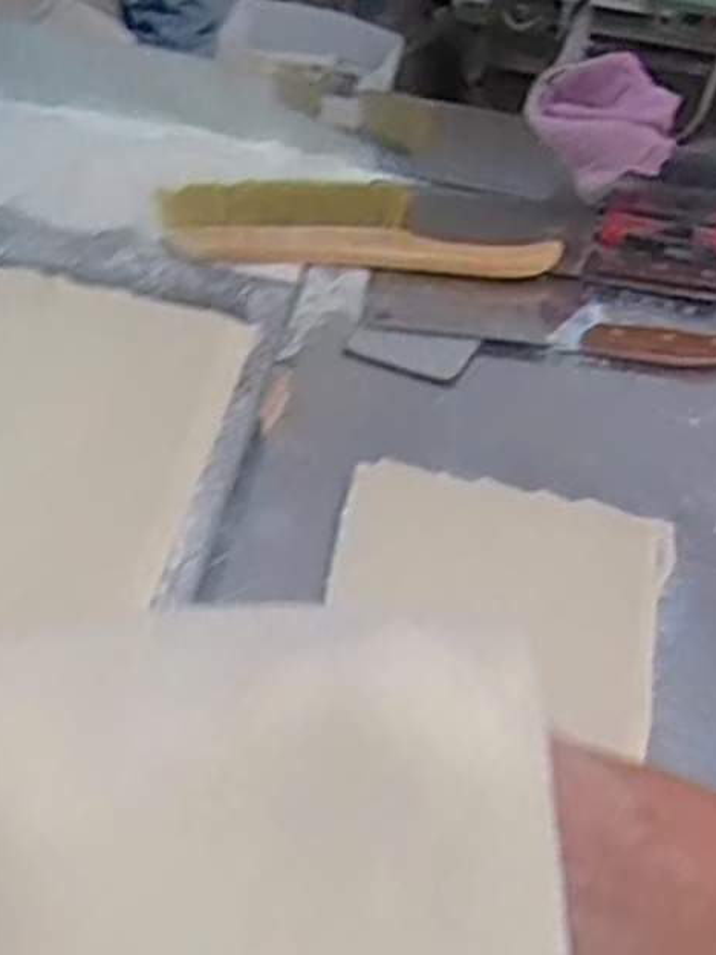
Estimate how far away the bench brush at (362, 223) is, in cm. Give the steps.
Edges: (159, 213), (562, 239)
Physical size across the line of sight ≈ 35.8 cm
Apparent size = √((562 - 159)² + (239 - 213)²) = 404 px
Focal length ≈ 1080 px
Distance = focal length × physical size / apparent size = 1080 × 35.8 / 404 = 95.7 cm
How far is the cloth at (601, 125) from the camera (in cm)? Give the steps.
Edges: (568, 63), (653, 176)
Physical size across the line of sight ≈ 12.3 cm
Apparent size = √((653 - 568)² + (176 - 63)²) = 141 px
Distance = focal length × physical size / apparent size = 1080 × 12.3 / 141 = 94.2 cm
